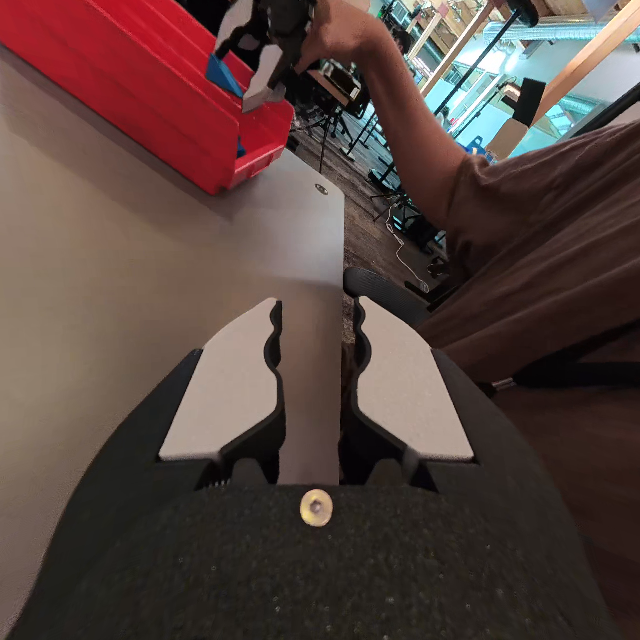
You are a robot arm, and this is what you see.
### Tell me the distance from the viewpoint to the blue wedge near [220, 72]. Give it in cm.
about 37 cm

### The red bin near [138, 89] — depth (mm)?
about 285 mm

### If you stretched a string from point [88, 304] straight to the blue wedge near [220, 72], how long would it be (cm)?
about 36 cm

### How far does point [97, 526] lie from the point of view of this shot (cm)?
about 5 cm

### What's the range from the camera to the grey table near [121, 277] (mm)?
about 227 mm

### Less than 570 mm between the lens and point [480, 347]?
yep

